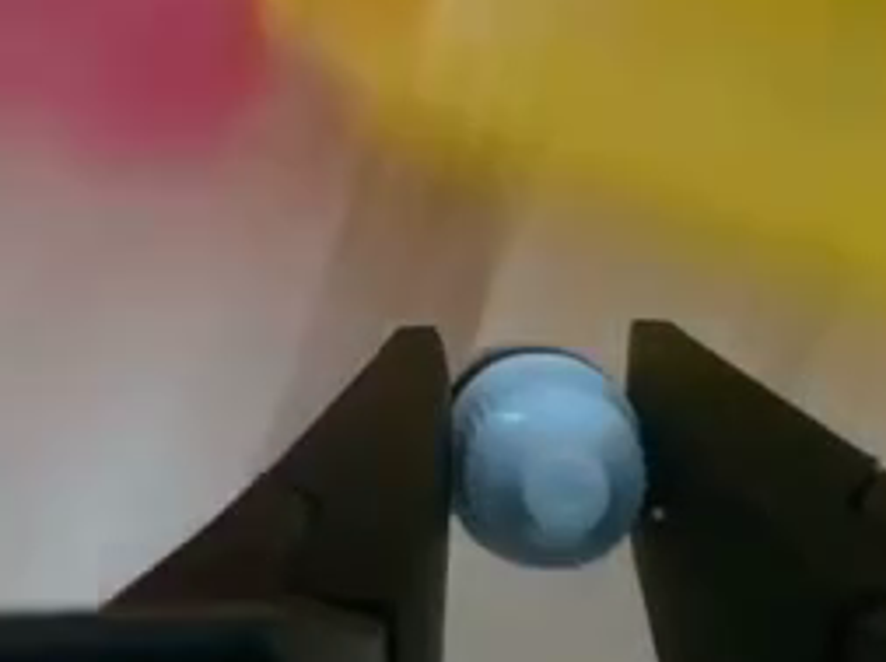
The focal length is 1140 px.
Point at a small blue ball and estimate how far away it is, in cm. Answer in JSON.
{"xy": [544, 408], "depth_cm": 8.8}
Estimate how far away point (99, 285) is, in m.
0.197
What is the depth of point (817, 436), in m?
0.080
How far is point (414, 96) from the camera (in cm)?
15.8
